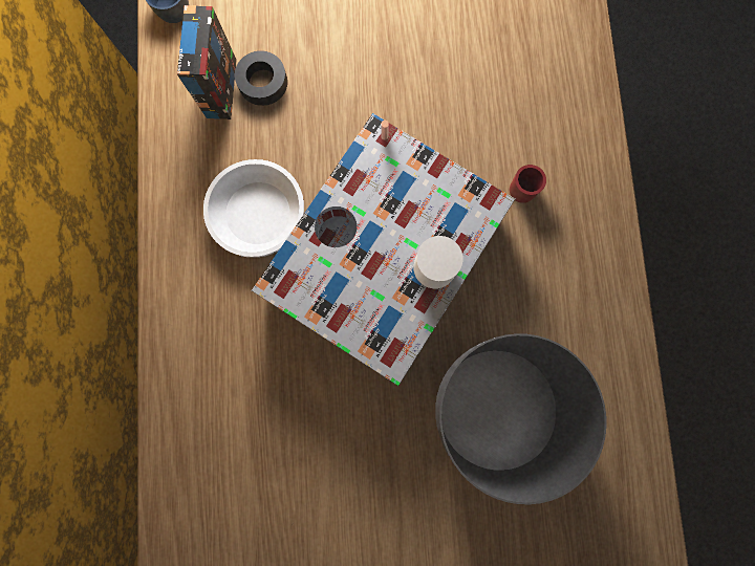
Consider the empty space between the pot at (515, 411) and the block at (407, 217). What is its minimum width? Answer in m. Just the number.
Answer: 0.032
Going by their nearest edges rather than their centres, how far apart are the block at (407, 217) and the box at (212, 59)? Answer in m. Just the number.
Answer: 0.153
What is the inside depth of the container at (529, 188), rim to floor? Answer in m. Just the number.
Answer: 0.033
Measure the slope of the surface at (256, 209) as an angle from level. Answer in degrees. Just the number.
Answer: 0
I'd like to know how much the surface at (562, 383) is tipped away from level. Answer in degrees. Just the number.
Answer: 83
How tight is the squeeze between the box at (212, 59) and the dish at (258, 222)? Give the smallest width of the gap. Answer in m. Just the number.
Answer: 0.064
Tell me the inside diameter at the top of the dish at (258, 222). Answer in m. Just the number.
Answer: 0.099
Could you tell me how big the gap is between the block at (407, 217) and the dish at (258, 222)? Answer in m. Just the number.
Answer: 0.008
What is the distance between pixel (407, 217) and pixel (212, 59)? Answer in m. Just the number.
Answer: 0.258
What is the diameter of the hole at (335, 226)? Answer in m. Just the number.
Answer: 0.042
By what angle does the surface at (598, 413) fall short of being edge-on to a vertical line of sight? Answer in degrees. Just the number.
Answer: 1
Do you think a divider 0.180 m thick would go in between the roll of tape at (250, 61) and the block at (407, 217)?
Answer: no
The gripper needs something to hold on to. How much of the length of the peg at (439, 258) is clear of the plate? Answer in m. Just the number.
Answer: 0.046
